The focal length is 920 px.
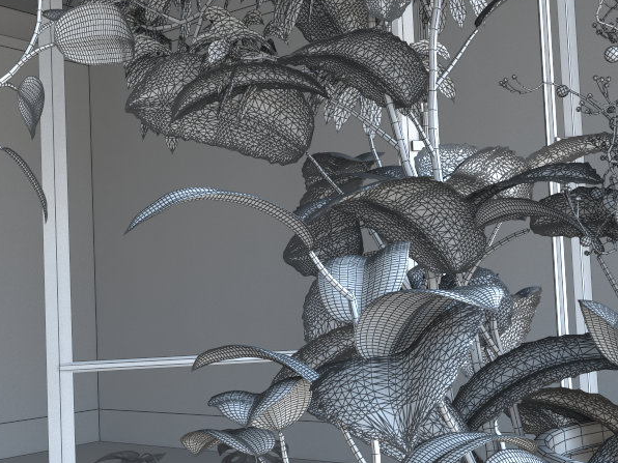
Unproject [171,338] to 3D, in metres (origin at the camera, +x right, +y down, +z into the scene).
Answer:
(-1.27, 0.99, 8.45)

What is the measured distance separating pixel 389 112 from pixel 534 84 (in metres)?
5.34

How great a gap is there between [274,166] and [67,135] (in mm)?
2429

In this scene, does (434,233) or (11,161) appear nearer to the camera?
(434,233)

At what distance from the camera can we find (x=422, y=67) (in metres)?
1.30

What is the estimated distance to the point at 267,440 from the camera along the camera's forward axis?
102 cm

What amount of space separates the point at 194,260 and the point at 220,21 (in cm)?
699

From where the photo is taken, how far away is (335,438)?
7.32 metres

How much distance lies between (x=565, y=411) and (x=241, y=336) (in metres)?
6.76

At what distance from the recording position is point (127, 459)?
2080 mm

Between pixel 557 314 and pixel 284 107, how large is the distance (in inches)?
57.0

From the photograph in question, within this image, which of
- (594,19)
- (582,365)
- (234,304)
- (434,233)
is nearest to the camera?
(582,365)

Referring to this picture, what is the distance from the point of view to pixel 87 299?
902cm

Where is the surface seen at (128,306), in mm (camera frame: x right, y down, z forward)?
(-1746, 720, 8816)

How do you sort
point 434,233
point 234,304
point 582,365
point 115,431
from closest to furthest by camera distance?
point 582,365 < point 434,233 < point 234,304 < point 115,431

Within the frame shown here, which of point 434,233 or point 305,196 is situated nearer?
point 434,233

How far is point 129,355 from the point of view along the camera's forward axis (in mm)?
8782

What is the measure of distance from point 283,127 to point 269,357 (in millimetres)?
680

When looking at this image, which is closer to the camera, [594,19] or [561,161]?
[561,161]

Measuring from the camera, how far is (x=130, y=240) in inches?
348

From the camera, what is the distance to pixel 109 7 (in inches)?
42.7

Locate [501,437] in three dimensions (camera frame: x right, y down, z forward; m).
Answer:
(0.17, 0.19, 0.84)

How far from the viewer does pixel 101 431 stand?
29.5ft
